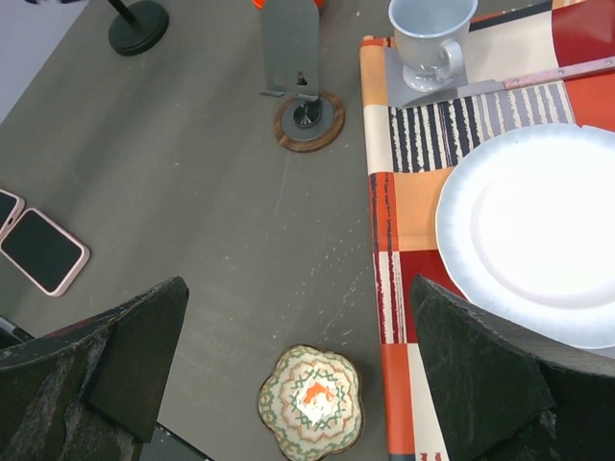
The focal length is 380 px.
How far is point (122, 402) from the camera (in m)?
0.097
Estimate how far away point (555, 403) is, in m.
0.065
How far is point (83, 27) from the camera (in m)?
0.707
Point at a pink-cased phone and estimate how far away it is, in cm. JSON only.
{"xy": [84, 252], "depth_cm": 49.8}
